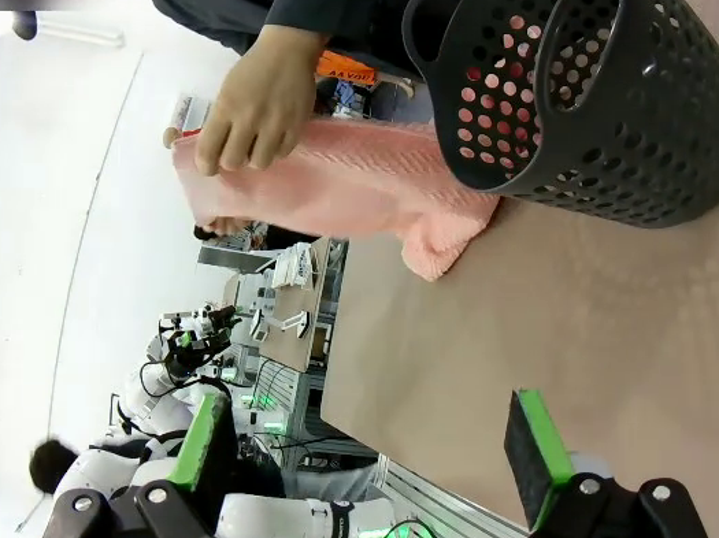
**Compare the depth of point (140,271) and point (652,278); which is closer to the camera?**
point (652,278)

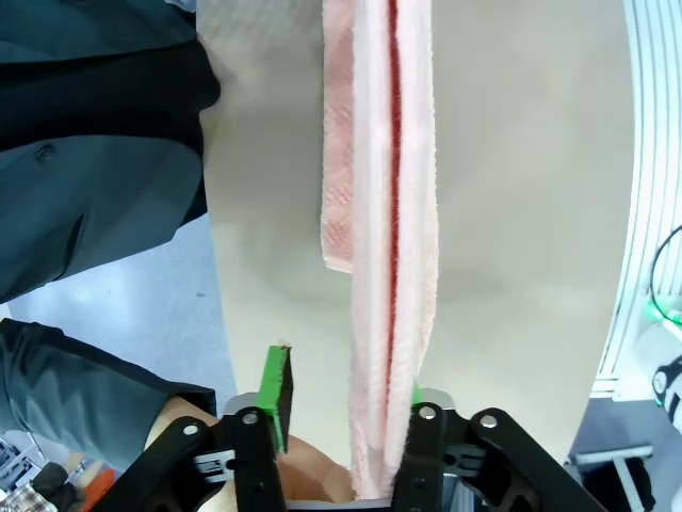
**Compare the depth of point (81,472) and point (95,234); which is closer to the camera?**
point (95,234)

